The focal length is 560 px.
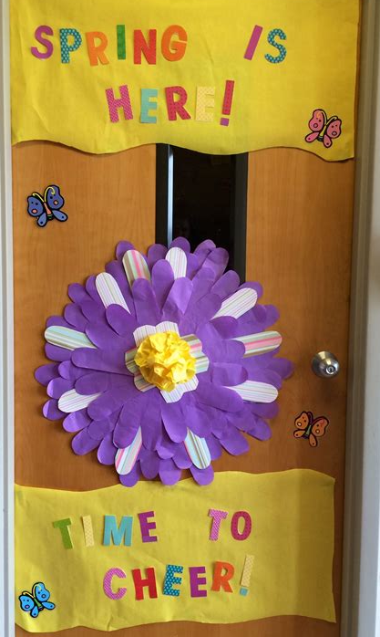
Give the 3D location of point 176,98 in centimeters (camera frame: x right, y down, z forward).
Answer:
(-3, -44, 111)

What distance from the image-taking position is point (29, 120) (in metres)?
1.12

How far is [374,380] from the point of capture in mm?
1118

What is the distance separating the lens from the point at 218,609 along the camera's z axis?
1215 millimetres

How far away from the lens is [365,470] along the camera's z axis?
1.14 meters

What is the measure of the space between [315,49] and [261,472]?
870mm

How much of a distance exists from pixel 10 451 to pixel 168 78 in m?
0.83

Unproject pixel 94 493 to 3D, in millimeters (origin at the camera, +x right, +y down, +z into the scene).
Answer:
(-202, 368, 1189)

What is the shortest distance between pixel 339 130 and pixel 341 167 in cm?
7

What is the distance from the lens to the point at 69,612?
1.21 m

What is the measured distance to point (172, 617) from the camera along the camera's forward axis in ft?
3.99

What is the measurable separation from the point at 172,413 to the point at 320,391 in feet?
1.03

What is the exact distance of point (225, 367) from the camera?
1.15m

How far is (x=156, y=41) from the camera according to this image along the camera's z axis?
3.61ft

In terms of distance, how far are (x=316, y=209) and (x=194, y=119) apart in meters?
0.31

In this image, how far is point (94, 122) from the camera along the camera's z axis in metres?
1.12

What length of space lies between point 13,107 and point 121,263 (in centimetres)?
38

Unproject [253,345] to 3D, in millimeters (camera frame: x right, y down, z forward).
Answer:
(132, 55, 1165)
